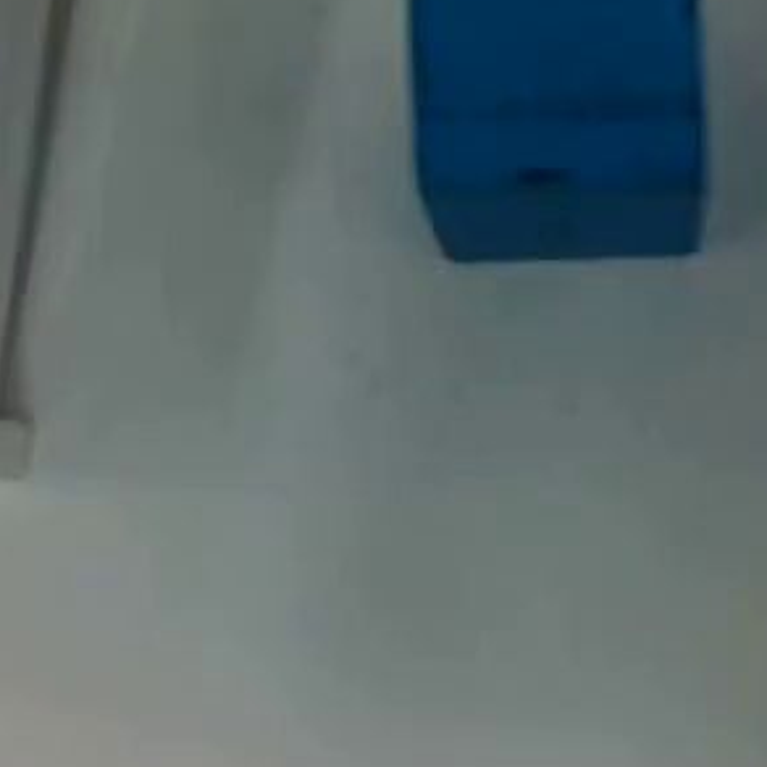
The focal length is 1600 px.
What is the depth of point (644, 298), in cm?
31.3
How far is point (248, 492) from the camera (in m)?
0.32
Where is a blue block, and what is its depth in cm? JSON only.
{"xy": [555, 3], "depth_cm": 26.7}
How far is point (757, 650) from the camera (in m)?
0.30
